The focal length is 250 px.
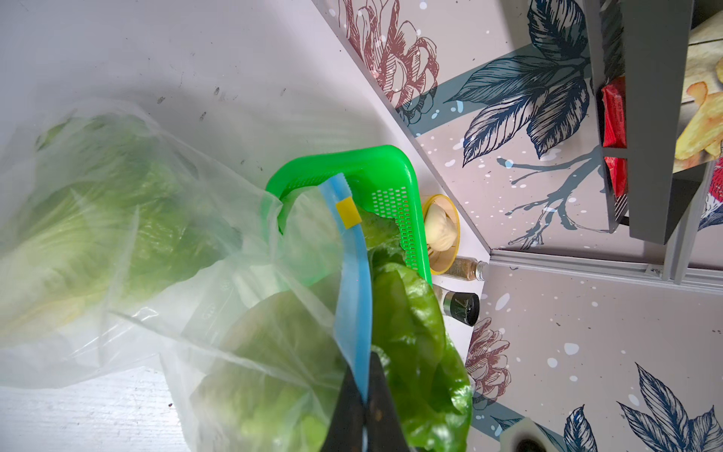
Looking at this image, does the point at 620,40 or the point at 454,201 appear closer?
the point at 620,40

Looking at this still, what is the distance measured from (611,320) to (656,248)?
20.2cm

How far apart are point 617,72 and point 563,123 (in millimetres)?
281

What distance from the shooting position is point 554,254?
82.4 cm

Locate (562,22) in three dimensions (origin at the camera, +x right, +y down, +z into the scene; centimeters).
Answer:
(28.3, -25.9, 35.3)

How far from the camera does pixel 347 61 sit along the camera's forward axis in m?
0.450

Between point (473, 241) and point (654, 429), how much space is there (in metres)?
0.523

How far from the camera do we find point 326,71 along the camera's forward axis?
0.420m

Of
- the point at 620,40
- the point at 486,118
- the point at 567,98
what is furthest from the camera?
the point at 486,118

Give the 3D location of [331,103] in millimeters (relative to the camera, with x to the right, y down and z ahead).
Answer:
(-48, -186, 427)

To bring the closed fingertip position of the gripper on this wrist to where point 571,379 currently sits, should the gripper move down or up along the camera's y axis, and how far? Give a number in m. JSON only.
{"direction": "down", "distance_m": 0.341}

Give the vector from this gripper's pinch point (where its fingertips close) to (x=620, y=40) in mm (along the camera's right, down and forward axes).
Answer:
(224, -196, 123)

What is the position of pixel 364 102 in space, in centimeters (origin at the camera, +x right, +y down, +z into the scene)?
(0.8, -21.0, 47.9)

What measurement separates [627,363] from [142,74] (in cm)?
105.7

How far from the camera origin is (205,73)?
30.3 cm

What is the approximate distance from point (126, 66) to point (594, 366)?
41.39 inches

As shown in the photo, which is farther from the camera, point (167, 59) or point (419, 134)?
point (419, 134)

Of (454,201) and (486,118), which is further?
(454,201)

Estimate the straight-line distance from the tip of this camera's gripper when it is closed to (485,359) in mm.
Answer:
904

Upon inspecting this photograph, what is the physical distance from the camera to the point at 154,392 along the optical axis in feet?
0.905

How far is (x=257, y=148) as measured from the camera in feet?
1.132

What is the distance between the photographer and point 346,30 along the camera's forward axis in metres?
0.464

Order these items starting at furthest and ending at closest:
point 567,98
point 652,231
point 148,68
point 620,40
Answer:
point 567,98 → point 652,231 → point 148,68 → point 620,40

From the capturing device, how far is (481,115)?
0.524m

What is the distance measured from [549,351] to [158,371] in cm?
90.4

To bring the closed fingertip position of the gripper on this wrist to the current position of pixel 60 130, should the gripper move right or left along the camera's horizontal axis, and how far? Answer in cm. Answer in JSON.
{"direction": "left", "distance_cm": 26.9}

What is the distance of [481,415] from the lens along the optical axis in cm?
75.5
